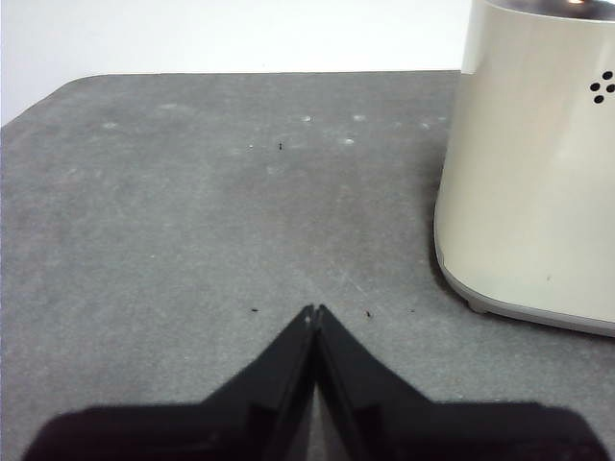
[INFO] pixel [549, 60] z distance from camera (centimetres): 17
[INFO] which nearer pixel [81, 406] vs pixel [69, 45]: pixel [81, 406]
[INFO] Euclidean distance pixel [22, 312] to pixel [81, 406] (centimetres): 9
